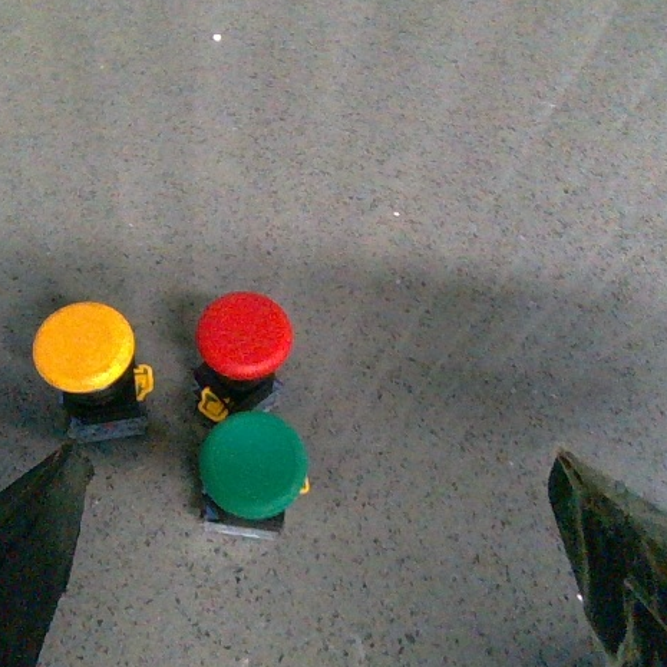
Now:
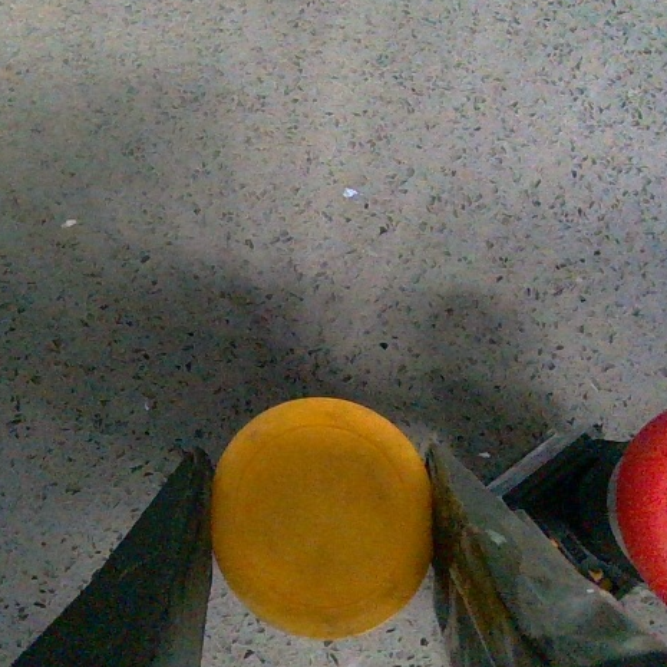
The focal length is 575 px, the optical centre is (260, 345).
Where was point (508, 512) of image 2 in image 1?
on the gripper
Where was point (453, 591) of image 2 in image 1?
on the gripper
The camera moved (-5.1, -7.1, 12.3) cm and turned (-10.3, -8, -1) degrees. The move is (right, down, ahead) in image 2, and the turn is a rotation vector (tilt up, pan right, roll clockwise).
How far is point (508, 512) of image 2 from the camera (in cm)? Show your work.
Match in image 1: it moves with the camera, so can't triangulate
Depth by eye ~ 8.0 cm
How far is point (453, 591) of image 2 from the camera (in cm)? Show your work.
Match in image 1: it moves with the camera, so can't triangulate
Depth by eye ~ 8.7 cm
